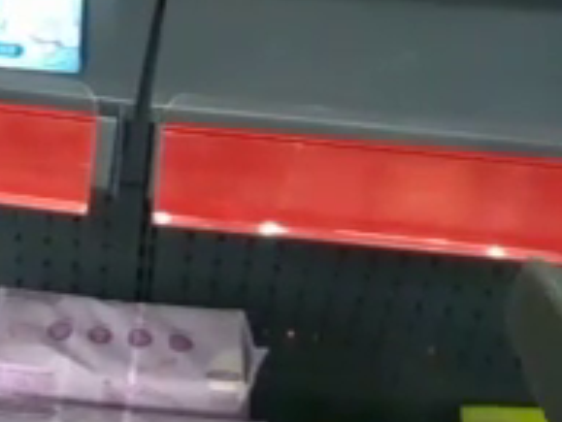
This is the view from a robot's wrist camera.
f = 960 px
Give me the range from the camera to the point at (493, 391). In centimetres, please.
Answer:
about 85.1 centimetres
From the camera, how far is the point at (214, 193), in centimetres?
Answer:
about 37.9 centimetres
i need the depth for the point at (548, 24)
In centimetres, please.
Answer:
about 49.6 centimetres
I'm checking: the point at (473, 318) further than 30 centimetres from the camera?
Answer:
yes
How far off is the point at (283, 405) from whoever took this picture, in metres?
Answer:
about 0.811 metres
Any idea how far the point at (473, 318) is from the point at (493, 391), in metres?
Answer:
about 0.082 metres
